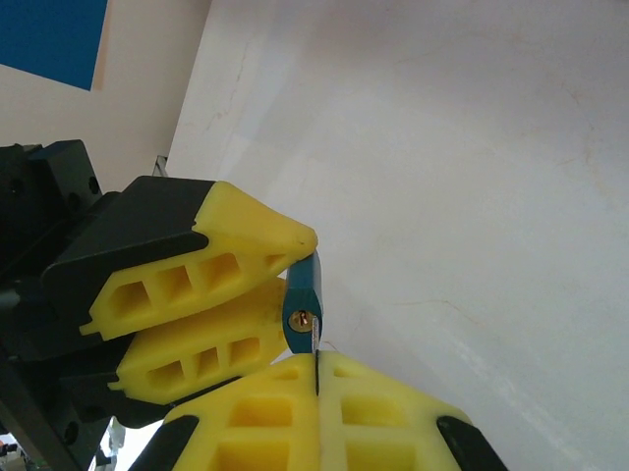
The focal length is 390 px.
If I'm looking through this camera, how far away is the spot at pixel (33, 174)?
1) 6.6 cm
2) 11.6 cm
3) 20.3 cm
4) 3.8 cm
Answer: 2
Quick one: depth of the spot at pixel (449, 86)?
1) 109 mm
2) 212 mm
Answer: 2
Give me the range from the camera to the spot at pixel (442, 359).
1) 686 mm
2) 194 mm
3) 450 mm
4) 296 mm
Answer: 2
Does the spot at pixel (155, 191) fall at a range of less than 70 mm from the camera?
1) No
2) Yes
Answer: 1
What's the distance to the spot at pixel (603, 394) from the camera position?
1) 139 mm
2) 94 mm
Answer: 1
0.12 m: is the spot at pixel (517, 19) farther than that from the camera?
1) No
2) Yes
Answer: 2
